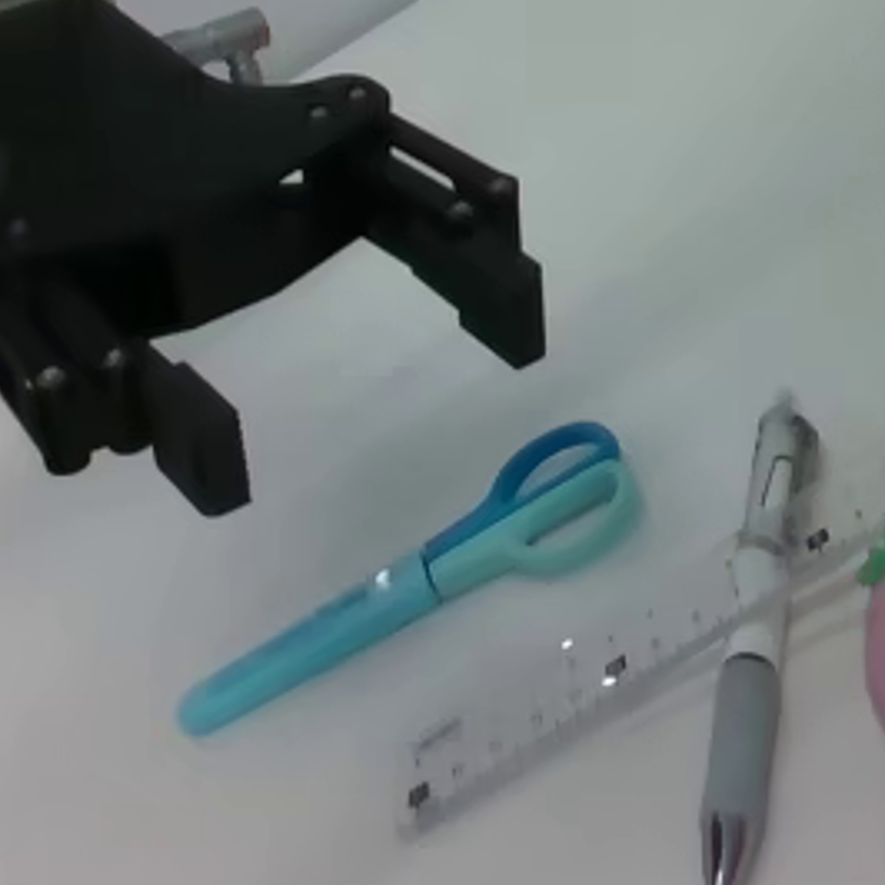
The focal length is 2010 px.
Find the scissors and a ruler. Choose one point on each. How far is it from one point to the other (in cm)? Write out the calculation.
Scissors: at (524, 507), depth ≈ 48.6 cm
Ruler: at (600, 670), depth ≈ 42.4 cm
Offset in the image plane ≈ 3.1 cm
Depth offset = 48.6 − 42.4 = 6.2 cm
Total distance = √(offset in the image plane² + depth offset²) = √(3.1² + 6.2²) = 6.9 cm
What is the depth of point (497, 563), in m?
0.481
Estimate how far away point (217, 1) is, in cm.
87.9
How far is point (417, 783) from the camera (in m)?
0.426
